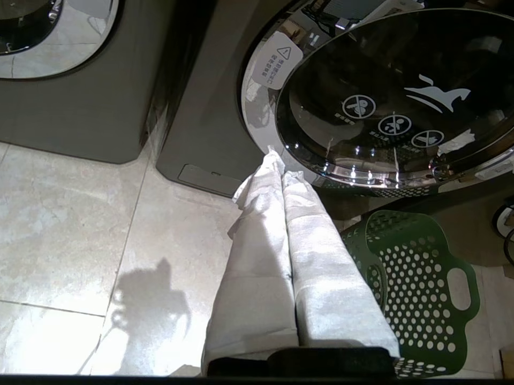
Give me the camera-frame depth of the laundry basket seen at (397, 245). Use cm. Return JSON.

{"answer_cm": 105.8}

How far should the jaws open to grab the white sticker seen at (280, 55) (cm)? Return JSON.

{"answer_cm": 5.6}

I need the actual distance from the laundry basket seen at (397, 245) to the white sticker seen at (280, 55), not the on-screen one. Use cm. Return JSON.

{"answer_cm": 76.5}

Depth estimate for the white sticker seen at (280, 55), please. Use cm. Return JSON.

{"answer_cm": 51.6}

